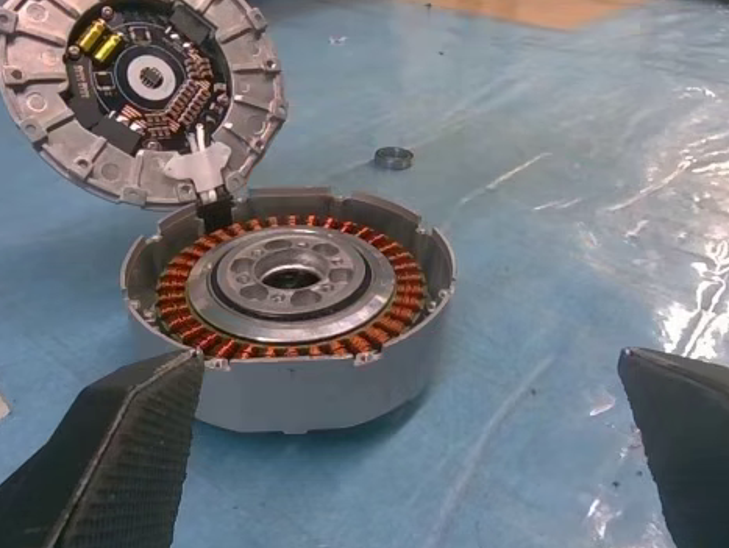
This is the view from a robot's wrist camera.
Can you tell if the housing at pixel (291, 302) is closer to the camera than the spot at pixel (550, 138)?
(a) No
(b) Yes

(b)

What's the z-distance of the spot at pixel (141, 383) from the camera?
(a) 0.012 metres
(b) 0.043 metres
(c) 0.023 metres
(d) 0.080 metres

(d)

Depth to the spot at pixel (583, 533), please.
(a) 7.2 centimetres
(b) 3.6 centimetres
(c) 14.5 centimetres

(c)

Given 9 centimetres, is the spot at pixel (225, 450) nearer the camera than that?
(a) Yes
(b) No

(b)

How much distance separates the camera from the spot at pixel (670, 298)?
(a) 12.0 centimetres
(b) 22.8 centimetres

(b)

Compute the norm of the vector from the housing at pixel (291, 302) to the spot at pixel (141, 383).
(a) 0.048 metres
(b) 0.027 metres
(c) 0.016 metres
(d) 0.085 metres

(d)

